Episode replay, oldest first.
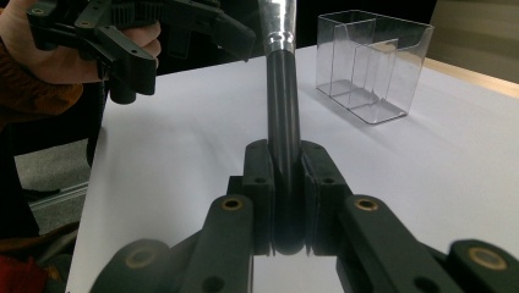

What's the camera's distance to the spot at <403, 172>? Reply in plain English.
In this image, the depth of the spot at <403, 172> is roughly 24.1 cm.
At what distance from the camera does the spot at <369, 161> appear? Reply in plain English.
The spot at <369, 161> is at a depth of 25.7 cm.
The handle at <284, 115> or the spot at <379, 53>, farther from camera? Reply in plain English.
When the handle at <284, 115> and the spot at <379, 53> are compared by camera distance, the farther is the spot at <379, 53>.
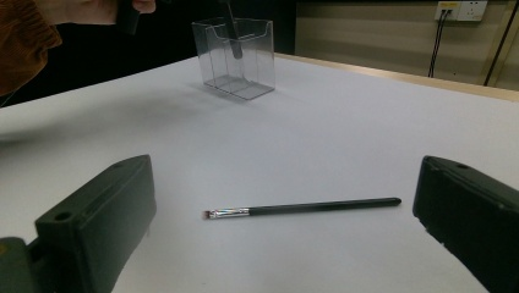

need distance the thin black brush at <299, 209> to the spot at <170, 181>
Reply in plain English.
The distance of the thin black brush at <299, 209> from the spot at <170, 181> is about 12.3 cm.
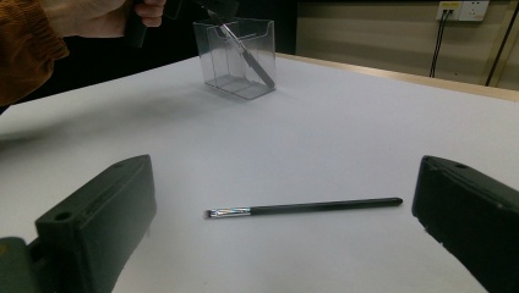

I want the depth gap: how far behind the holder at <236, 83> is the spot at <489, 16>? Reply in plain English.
Relative to the holder at <236, 83>, the spot at <489, 16> is further back by 68.8 cm.
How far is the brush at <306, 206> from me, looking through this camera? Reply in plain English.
From where the picture was taken, the brush at <306, 206> is about 20.3 cm away.
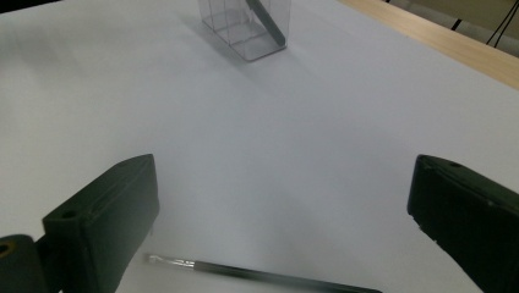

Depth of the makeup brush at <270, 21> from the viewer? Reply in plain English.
Measured from the camera, the makeup brush at <270, 21> is 28.1 cm away.
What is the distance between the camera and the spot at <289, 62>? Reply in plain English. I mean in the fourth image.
The distance from the camera to the spot at <289, 62> is 30.1 cm.
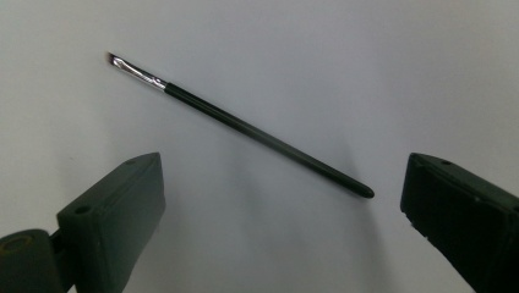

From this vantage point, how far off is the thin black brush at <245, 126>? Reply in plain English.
Judging by eye, the thin black brush at <245, 126> is 13.3 cm from the camera.
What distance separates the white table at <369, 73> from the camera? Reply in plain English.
Seen from the camera, the white table at <369, 73> lies at a depth of 13.7 cm.
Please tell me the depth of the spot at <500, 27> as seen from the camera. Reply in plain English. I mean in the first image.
Seen from the camera, the spot at <500, 27> lies at a depth of 113.6 cm.
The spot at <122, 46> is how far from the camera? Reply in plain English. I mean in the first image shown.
The spot at <122, 46> is at a depth of 14.5 cm.
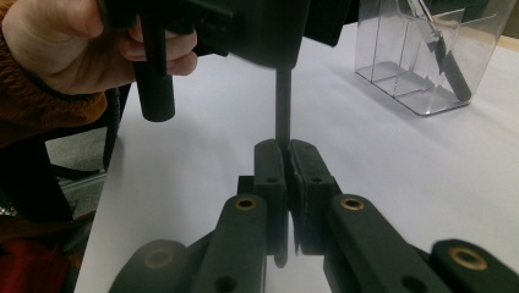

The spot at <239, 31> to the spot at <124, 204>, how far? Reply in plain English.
Measured in 3D, the distance from the spot at <239, 31> to the spot at <124, 204> is 19.0 cm.
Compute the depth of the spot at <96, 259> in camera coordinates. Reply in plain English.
The spot at <96, 259> appears at a camera distance of 18.3 cm.
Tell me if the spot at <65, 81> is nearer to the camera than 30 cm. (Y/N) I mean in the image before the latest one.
Y
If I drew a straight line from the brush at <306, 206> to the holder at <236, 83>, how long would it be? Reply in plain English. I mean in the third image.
Going straight from the brush at <306, 206> to the holder at <236, 83> covers 24.6 cm.
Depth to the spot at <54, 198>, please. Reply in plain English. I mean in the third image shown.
The distance from the camera to the spot at <54, 198> is 24.1 cm.
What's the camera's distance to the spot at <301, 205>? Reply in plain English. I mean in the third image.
The distance between the camera and the spot at <301, 205> comes out to 20.3 cm.
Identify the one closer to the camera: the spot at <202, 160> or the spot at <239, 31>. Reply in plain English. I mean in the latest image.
Between the spot at <202, 160> and the spot at <239, 31>, the one closer to the camera is the spot at <239, 31>.
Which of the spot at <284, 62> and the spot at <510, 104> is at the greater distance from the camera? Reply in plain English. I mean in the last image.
Of the spot at <284, 62> and the spot at <510, 104>, the more distant from the viewpoint is the spot at <510, 104>.
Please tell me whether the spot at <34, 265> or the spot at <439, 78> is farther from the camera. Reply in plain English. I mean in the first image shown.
When the spot at <34, 265> and the spot at <439, 78> are compared by camera distance, the farther is the spot at <439, 78>.
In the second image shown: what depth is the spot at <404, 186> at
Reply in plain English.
Seen from the camera, the spot at <404, 186> lies at a depth of 21.6 cm.
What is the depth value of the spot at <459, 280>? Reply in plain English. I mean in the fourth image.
The range from the camera to the spot at <459, 280> is 16.0 cm.
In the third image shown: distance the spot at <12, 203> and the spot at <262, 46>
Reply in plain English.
The spot at <12, 203> and the spot at <262, 46> are 32.4 cm apart.
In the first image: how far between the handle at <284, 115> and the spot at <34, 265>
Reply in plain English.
Going straight from the handle at <284, 115> to the spot at <34, 265> covers 32.8 cm.
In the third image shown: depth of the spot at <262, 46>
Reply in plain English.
In camera coordinates, the spot at <262, 46> has a depth of 36.9 cm.
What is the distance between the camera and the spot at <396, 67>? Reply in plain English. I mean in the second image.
The camera is separated from the spot at <396, 67> by 138.9 cm.
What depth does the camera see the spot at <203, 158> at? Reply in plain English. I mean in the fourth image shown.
The image puts the spot at <203, 158> at a depth of 22.3 cm.
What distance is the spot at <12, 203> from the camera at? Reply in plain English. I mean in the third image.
The spot at <12, 203> is at a depth of 24.1 cm.
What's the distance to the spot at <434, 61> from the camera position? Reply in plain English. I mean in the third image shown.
The depth at the spot at <434, 61> is 126.0 cm.
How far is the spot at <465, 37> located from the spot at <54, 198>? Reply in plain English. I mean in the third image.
The actual distance between the spot at <465, 37> and the spot at <54, 198> is close to 151.4 cm.
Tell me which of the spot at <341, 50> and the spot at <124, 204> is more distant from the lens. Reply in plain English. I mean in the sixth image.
Between the spot at <124, 204> and the spot at <341, 50>, the one that lies farther from the camera is the spot at <341, 50>.
